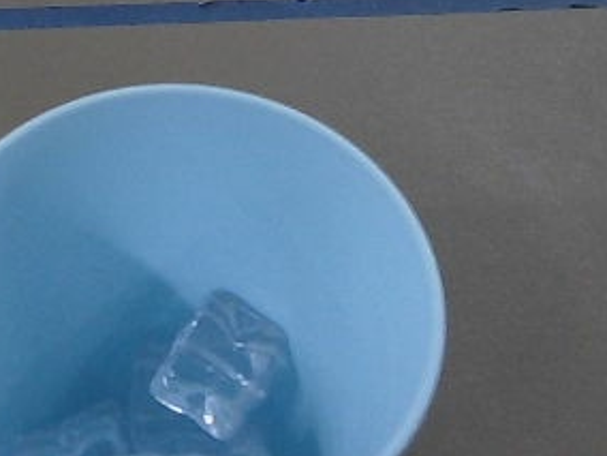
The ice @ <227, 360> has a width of 2.0 centimetres.
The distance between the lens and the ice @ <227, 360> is 18.8 centimetres.
